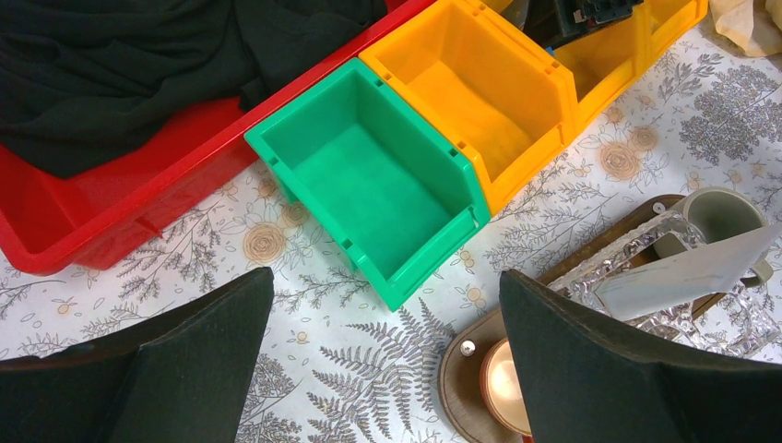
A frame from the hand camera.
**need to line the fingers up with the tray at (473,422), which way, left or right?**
right

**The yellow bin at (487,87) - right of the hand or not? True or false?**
true

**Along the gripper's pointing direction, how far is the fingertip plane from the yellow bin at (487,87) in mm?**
292

